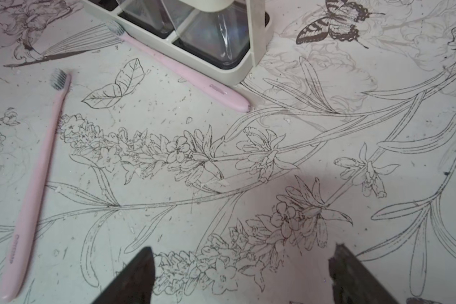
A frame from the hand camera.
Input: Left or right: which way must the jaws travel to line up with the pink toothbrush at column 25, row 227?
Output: left
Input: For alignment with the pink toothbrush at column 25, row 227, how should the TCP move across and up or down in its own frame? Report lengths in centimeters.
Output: left by 16.8 cm, down by 6.3 cm
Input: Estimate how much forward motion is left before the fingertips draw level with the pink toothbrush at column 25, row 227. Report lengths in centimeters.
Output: around 7.1 cm
